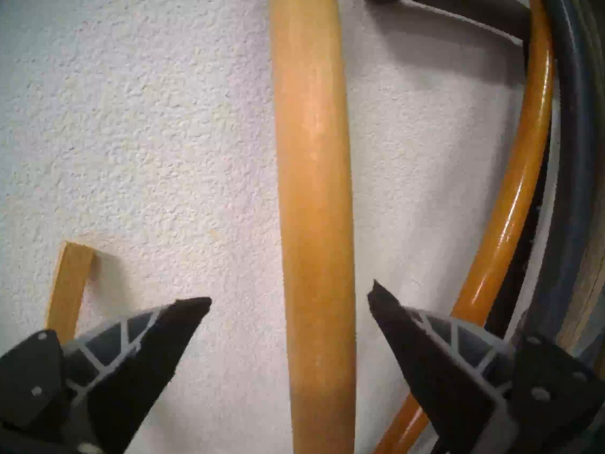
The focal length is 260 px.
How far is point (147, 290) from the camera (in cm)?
19.0
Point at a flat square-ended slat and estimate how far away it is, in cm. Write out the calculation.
Location: (314, 194)
Edges: (281, 239), (353, 235)
Size in pixels = √((353 − 281)² + (239 − 235)²) = 72 px
Actual size ≈ 2.8 cm
Depth = focal length × actual size / size in pixels = 260 × 2.8 / 72 = 10.1 cm
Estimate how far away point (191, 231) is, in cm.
18.5
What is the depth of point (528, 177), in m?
0.14
